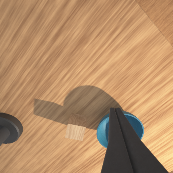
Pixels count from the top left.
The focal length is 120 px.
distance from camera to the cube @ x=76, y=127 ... 283 millimeters
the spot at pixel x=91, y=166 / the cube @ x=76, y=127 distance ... 208 millimeters
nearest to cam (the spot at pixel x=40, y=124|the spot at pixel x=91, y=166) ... the spot at pixel x=40, y=124
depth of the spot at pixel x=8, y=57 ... 274 millimeters
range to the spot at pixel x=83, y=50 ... 259 millimeters
